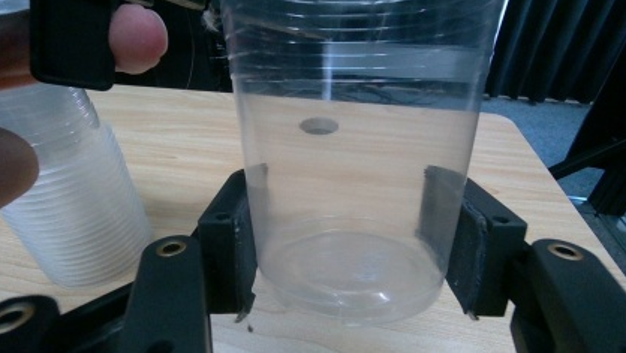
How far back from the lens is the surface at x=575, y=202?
~116.0 centimetres
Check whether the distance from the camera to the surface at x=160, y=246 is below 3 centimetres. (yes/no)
No
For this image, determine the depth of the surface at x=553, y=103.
~194.9 centimetres
